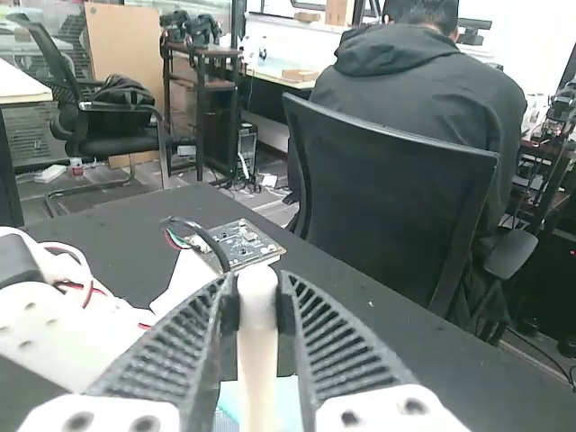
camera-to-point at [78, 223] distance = 24.0 inches
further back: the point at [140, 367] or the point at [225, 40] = The point at [225, 40]
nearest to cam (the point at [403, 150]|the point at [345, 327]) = The point at [345, 327]
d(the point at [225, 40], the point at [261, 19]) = 12.5 inches
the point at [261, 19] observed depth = 98.1 inches
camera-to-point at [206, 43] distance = 84.1 inches
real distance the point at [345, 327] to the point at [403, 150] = 22.7 inches
